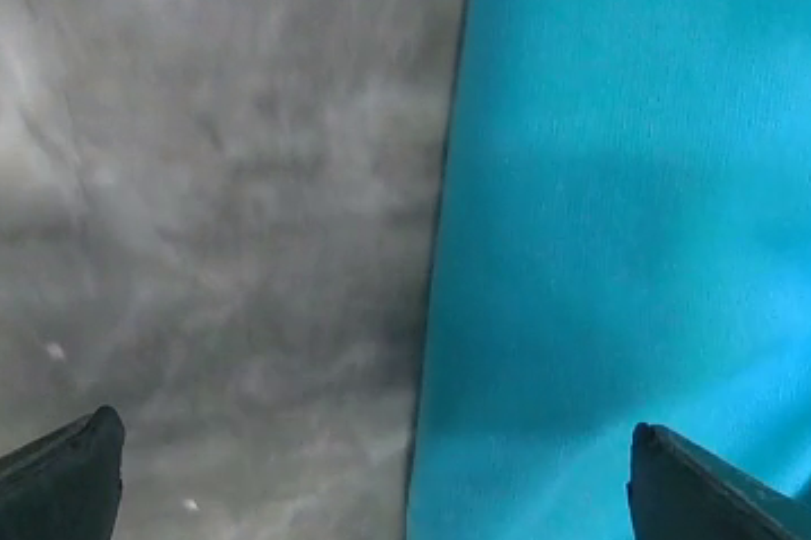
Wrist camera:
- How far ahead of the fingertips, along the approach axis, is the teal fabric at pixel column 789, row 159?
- 5.3 cm
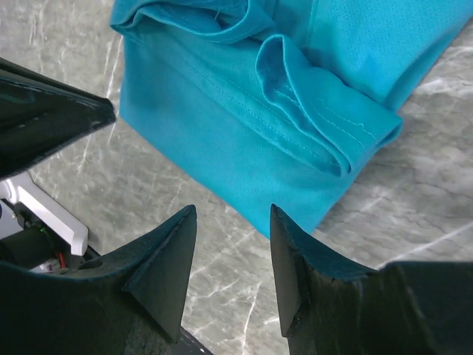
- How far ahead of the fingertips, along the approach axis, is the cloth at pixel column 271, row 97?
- 5.0 cm
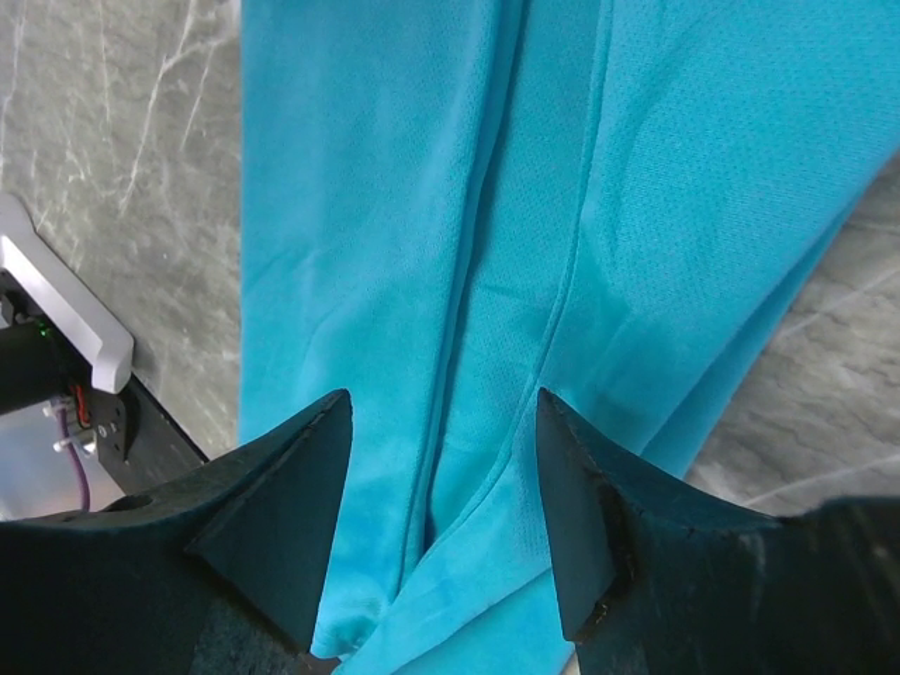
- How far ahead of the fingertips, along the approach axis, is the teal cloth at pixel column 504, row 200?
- 6.3 cm
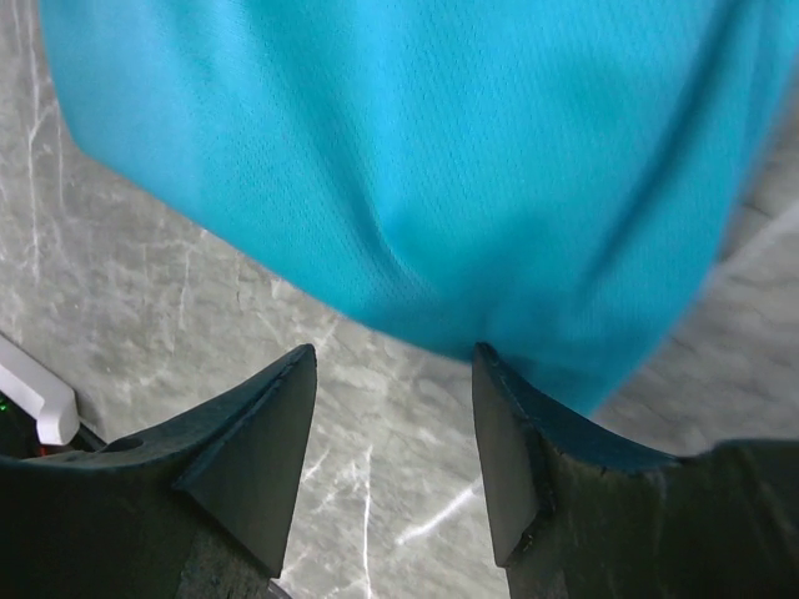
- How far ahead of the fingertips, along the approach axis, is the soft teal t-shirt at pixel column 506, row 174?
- 2.0 cm
